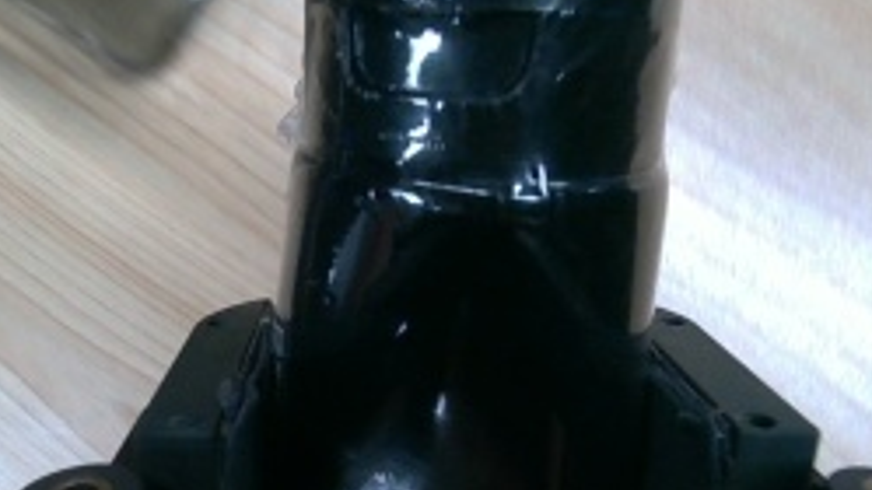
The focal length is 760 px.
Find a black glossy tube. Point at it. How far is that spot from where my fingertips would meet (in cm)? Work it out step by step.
Where the fingertips would meet: pixel (433, 358), depth ≈ 11.2 cm
Black glossy tube: pixel (464, 306), depth ≈ 7.1 cm
Forward = object depth - fingertip depth = 7.1 - 11.2 = -4.1 cm
Right of the fingertips ≈ 0.0 cm
Down from the fingertips ≈ -0.7 cm
Distance = √(forward² + right² + down²) = √((-4.1)² + 0.0² + (-0.7)²) = 4.2 cm
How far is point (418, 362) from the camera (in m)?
0.073
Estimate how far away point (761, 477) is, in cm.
7.0
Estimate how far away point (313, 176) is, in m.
0.074
